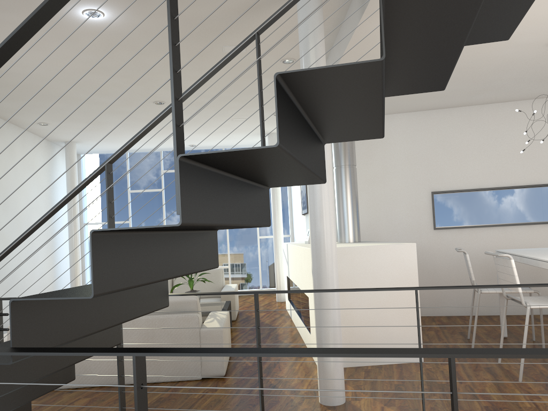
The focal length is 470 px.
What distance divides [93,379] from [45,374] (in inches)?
64.2

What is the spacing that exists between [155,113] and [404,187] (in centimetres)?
290

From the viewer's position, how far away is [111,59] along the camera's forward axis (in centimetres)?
373

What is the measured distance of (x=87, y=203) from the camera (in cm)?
764

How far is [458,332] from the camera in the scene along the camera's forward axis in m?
4.21

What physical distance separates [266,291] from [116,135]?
5013 mm

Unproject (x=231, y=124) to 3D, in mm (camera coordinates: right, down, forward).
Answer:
(-545, -1206, 6156)

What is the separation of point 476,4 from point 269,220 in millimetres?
1129

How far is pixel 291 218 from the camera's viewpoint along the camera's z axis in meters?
7.76

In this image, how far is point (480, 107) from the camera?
4979 mm

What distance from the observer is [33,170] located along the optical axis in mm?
6004

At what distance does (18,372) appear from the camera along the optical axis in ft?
5.14

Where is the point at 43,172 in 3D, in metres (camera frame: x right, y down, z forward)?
(-3.06, -0.60, 6.30)

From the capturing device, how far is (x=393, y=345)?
3356 mm

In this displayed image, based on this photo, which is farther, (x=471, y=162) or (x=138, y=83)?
(x=471, y=162)

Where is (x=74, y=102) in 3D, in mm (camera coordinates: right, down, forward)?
(-2024, -1172, 4817)

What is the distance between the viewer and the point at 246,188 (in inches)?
66.7

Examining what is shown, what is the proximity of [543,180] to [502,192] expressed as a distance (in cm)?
40

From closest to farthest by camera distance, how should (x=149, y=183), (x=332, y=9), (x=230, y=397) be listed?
(x=230, y=397) → (x=332, y=9) → (x=149, y=183)

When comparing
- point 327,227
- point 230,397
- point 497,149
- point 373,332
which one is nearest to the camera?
point 327,227

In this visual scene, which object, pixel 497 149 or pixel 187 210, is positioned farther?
pixel 497 149

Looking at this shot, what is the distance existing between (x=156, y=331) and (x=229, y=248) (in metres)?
4.51

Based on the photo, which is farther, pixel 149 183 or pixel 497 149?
pixel 149 183
